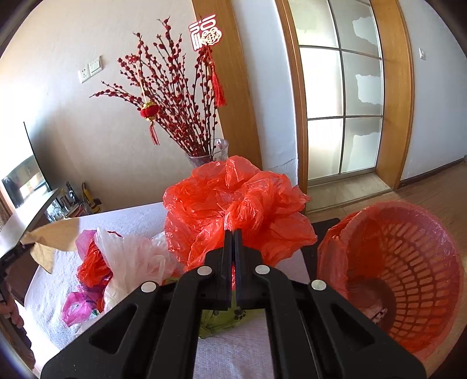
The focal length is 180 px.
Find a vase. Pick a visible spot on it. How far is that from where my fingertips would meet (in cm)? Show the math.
Where the fingertips would meet: pixel (234, 239), depth ~ 12.9 cm
Vase: pixel (219, 154), depth ~ 52.7 cm
Ahead = object depth - fingertip depth = 52.7 - 12.9 = 39.8 cm
Right of the fingertips ~ -4.1 cm
Down from the fingertips ~ -14.1 cm
Total distance = sqrt(ahead**2 + right**2 + down**2) = sqrt(39.8**2 + (-4.1)**2 + (-14.1)**2) = 42.4 cm
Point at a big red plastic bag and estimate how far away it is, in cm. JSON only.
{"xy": [252, 195], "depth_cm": 13.6}
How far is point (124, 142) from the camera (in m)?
0.81
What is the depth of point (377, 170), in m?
1.29
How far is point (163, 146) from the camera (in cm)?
85.0
